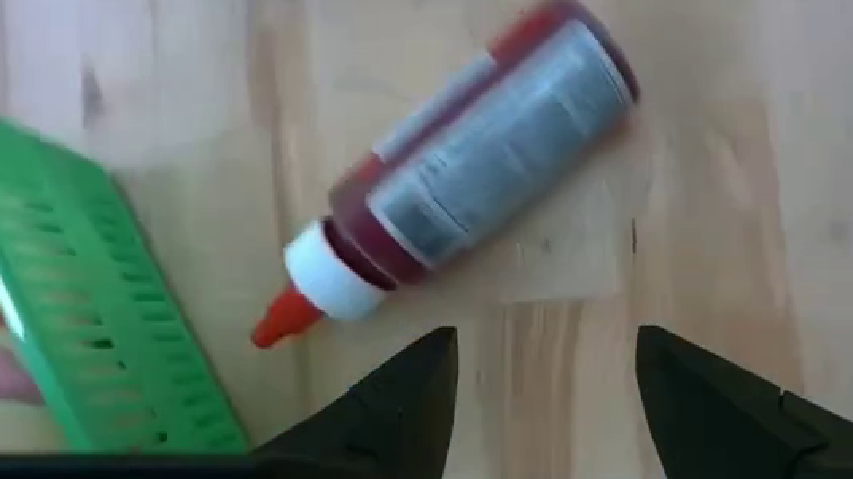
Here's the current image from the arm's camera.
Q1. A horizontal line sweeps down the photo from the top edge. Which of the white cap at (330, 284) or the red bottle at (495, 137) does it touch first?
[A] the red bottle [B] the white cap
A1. A

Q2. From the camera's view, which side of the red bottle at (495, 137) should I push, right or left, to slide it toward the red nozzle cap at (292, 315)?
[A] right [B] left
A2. A

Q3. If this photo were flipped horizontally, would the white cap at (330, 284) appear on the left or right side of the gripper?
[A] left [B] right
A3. B

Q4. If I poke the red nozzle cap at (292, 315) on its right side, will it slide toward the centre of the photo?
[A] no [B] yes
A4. A

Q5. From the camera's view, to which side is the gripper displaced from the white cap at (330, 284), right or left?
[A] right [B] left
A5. A

